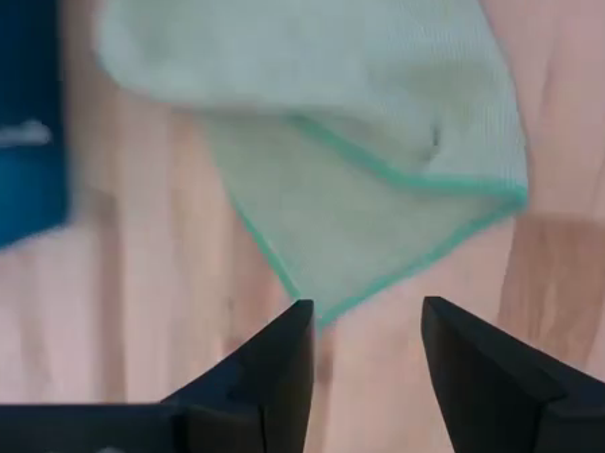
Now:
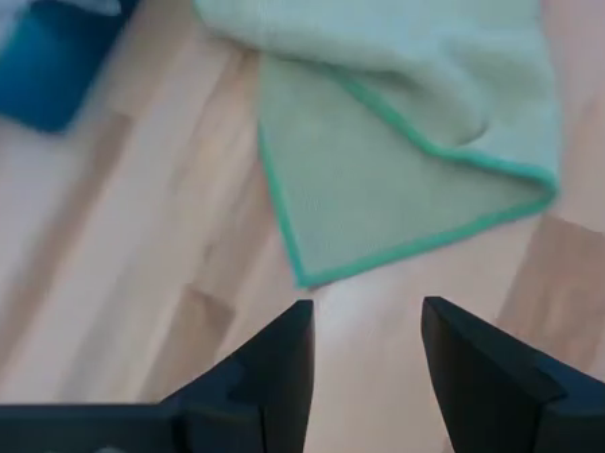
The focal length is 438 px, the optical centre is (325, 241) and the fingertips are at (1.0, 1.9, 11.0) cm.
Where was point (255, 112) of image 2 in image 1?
[217, 169]
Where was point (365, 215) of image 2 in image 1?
[349, 249]
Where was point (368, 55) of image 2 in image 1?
[297, 104]
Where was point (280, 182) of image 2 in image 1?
[264, 233]
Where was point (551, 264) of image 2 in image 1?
[537, 263]
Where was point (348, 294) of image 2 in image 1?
[354, 323]
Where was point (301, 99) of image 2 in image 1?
[254, 152]
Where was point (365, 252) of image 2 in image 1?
[359, 284]
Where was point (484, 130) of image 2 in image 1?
[439, 147]
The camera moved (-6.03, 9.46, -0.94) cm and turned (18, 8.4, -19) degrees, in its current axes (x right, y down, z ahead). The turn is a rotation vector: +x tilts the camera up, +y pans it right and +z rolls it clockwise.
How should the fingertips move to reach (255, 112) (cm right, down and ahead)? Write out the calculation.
Same point in image 1: (217, 169)
Lens distortion: small
Without the rotation = (217, 169) rotated by (-18, -8.4, 19) degrees = (157, 262)
Shift in y = 262 - 112 = 150 px
Pixels from centre = 262 - 241 = 21 px
Depth = (focal length * move down - pixels from centre * move ahead) / shift = (438 * 9.46 - 21 * (-0.94)) / 150 = (4143.48 - (-19.74)) / 150 = 4163.22 / 150 = 27.8 cm
Right of the camera = (x - centre x) * depth / focal length = (255 - 325) * 27.8 / 438 = -4.4 cm
Down from the camera = (y - centre y) * depth / focal length = (112 - 241) * 27.8 / 438 = -8.2 cm
From the fingertips = (right, down, depth) - fingertips = (-4.4, -8.2, 27.8) - (1.0, 1.9, 11.0) = (-5.4, -10.1, 16.8) cm
Between the fingers? no
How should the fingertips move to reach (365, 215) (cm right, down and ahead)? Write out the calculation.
Same point in image 1: (349, 249)
Lens distortion: small
Without the rotation = (349, 249) rotated by (-18, -8.4, 19) degrees = (257, 387)
Shift in y = 387 - 215 = 172 px
Pixels from centre = 387 - 241 = 146 px
Depth = (focal length * move down - pixels from centre * move ahead) / shift = (438 * 9.46 - 146 * (-0.94)) / 172 = (4143.48 - (-137.24)) / 172 = 4280.72 / 172 = 24.9 cm
Right of the camera = (x - centre x) * depth / focal length = (365 - 325) * 24.9 / 438 = 2.3 cm
Down from the camera = (y - centre y) * depth / focal length = (215 - 241) * 24.9 / 438 = -1.5 cm
From the fingertips = (right, down, depth) - fingertips = (2.3, -1.5, 24.9) - (1.0, 1.9, 11.0) = (1.3, -3.4, 13.9) cm
Between the fingers? no
